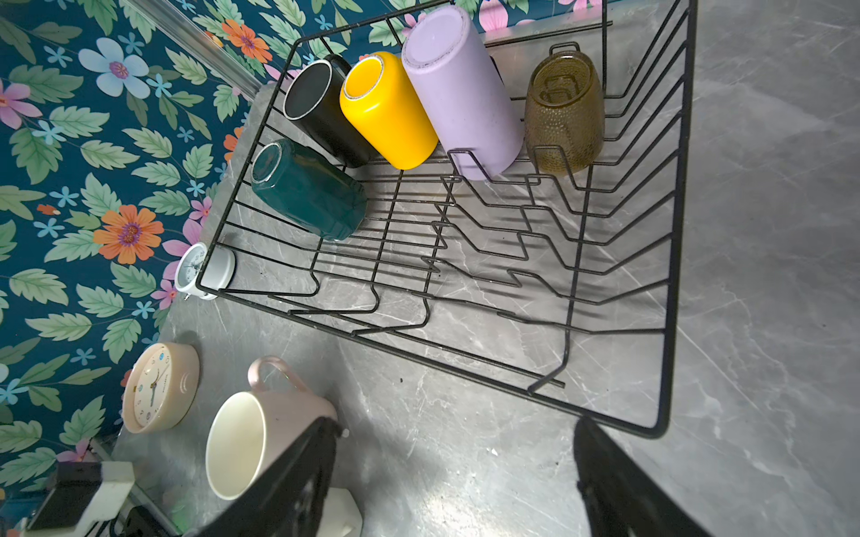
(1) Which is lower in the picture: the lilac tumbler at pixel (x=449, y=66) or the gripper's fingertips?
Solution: The gripper's fingertips
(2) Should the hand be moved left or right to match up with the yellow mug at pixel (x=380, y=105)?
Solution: Left
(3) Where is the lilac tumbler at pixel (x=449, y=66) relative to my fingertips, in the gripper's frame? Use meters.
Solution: Right: 0.003 meters; up: 0.107 meters; forward: 0.198 meters
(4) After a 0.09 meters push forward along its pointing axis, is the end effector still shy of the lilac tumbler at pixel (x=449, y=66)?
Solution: Yep
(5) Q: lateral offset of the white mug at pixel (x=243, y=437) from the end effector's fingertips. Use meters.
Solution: Left: 0.207 meters
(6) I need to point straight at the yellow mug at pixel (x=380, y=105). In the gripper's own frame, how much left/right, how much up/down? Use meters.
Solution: Left: 0.065 meters; up: 0.081 meters
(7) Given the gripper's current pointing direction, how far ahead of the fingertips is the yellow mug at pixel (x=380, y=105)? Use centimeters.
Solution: About 27.3 centimeters
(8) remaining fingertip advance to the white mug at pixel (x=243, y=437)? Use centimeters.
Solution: About 13.6 centimeters
